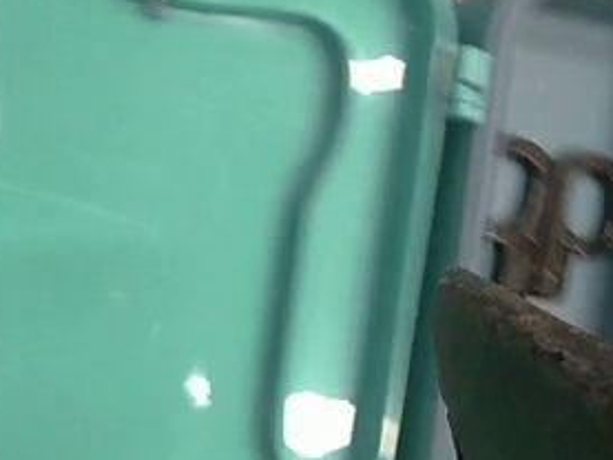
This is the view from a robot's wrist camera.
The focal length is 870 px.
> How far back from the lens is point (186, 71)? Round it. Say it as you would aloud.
twenty-four centimetres
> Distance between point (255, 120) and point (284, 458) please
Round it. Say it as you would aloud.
ten centimetres
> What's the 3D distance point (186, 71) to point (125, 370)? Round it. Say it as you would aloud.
eight centimetres
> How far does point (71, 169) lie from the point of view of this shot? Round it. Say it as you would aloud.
twenty-three centimetres
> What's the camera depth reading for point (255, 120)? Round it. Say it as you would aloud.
twenty-four centimetres
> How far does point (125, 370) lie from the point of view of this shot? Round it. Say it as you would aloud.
twenty-four centimetres
